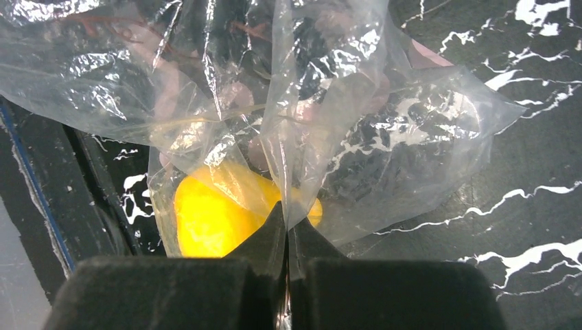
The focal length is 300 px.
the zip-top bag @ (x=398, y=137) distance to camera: 17.8 centimeters
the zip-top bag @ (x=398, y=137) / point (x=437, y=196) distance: 4.3 centimeters
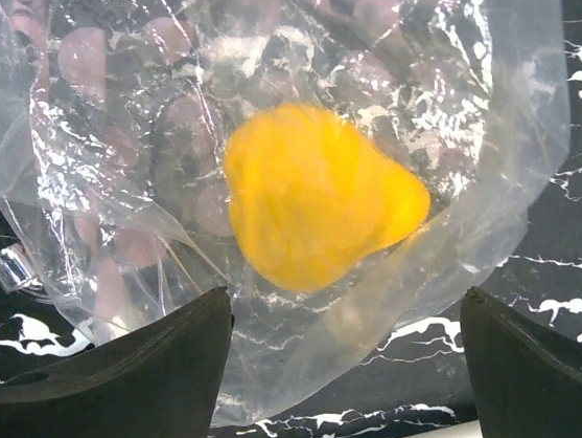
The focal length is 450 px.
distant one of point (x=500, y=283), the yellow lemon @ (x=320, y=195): point (x=500, y=283)
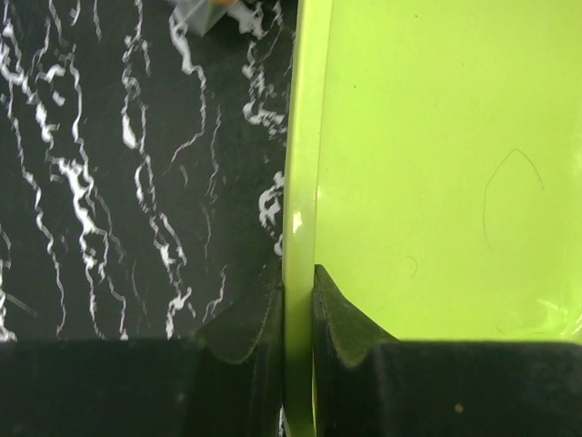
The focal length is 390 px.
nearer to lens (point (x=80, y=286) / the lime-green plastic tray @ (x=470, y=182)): the lime-green plastic tray @ (x=470, y=182)
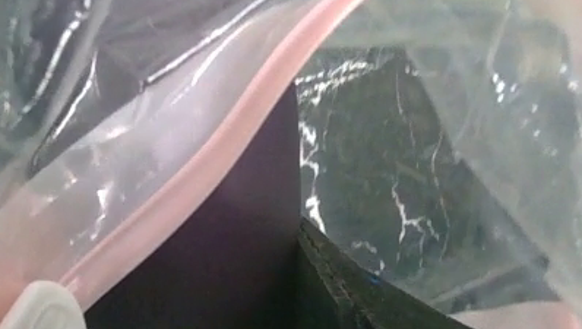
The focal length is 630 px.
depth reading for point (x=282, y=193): 12.0 centimeters
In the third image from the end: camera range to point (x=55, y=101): 22.3 centimeters
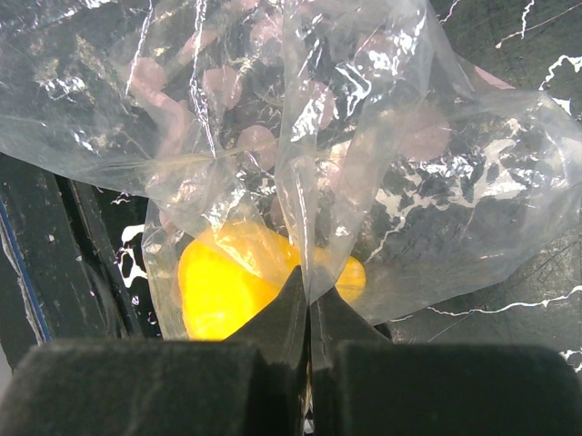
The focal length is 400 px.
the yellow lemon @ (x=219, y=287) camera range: 16.5 centimeters
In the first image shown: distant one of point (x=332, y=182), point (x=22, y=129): point (x=22, y=129)
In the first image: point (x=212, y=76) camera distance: 19.2 centimeters
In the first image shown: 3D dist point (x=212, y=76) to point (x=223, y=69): 0.8 centimeters
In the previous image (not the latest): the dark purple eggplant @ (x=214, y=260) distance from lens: 11.1 centimeters
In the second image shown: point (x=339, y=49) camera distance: 20.7 centimeters
